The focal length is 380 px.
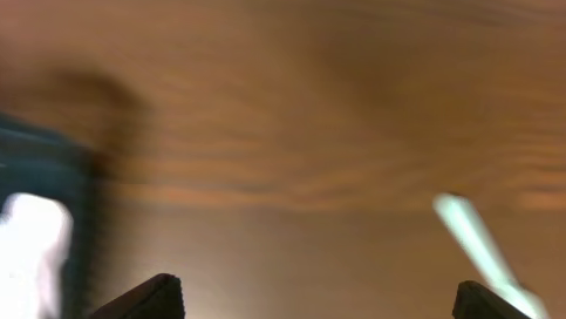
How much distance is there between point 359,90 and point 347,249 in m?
0.151

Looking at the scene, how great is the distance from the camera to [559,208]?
35.8 centimetres

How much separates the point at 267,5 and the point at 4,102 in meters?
0.249

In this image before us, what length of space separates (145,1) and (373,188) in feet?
0.900

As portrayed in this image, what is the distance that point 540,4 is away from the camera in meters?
0.386

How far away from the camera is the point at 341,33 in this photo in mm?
372

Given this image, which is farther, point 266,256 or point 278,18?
point 278,18

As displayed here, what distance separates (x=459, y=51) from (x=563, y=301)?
27.0cm

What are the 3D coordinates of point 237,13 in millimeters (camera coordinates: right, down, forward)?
(-42, -139, 370)

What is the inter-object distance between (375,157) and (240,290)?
17.3 cm

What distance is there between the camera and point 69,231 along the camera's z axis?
33.4cm

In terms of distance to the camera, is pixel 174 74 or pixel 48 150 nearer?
pixel 48 150

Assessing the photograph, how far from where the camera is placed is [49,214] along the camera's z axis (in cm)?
33.2

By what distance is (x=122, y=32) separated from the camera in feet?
1.190

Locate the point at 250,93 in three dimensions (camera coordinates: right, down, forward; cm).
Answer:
(-3.0, -6.2, 36.0)

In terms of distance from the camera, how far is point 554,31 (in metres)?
0.383

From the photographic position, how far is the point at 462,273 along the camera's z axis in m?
0.346

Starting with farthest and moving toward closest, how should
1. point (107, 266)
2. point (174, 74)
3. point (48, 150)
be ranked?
point (174, 74) > point (107, 266) > point (48, 150)

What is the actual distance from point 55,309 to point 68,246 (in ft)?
0.166

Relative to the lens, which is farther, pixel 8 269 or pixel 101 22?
pixel 101 22

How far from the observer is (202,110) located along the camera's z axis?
356mm

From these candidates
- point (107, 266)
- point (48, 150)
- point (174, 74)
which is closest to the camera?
point (48, 150)

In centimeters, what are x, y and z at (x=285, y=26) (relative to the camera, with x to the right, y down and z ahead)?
(0.3, -12.8, 37.0)
